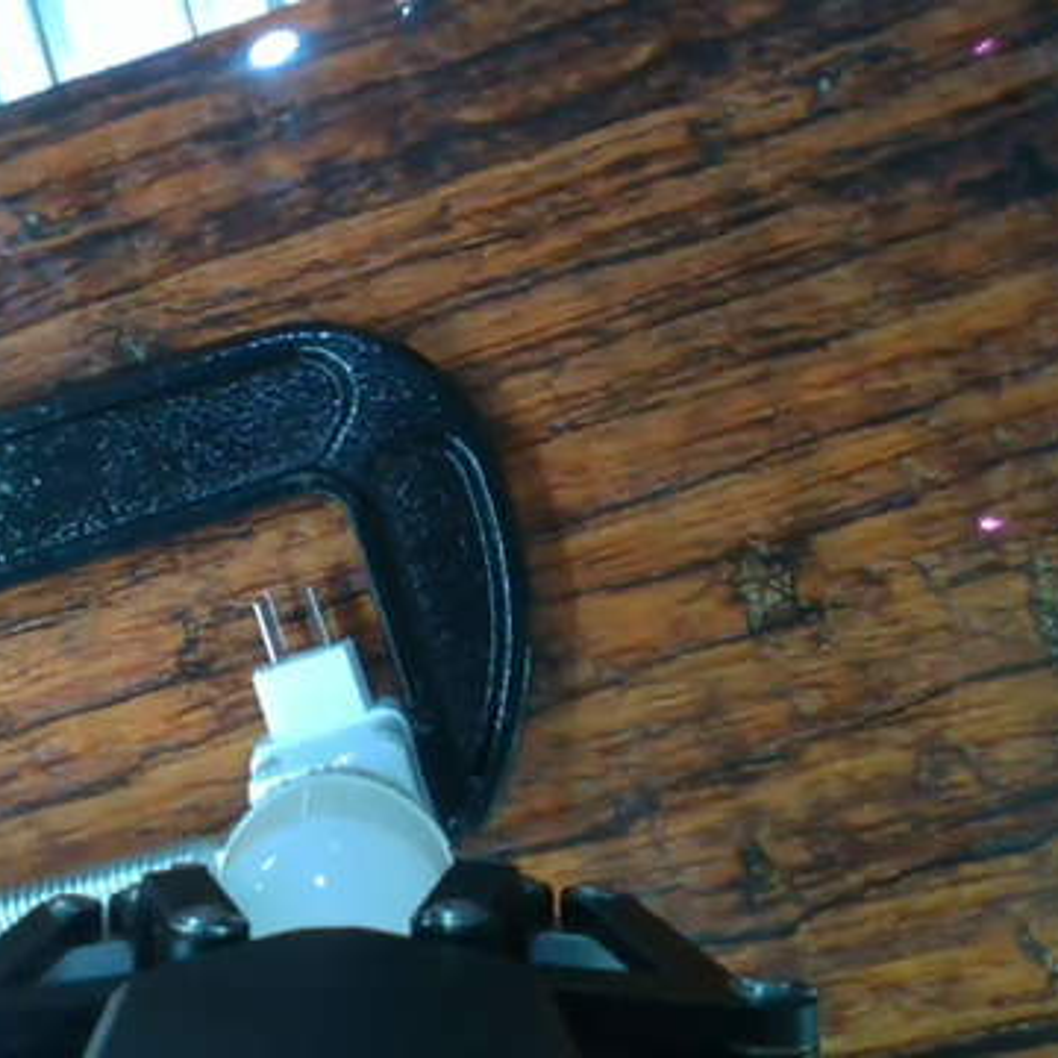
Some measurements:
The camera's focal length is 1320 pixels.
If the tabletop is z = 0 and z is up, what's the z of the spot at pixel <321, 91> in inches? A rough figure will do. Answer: 0
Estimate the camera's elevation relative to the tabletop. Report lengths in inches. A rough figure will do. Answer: 14
